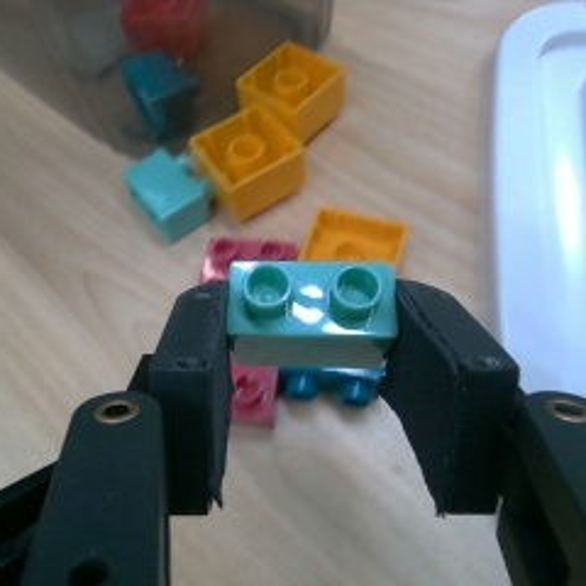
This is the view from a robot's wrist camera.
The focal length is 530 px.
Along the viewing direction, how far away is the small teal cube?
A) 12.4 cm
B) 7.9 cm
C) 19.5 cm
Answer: C
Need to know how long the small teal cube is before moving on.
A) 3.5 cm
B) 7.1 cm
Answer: A
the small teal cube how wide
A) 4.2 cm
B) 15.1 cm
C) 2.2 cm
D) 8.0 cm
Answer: C
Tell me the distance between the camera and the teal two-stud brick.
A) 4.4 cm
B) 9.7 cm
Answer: B
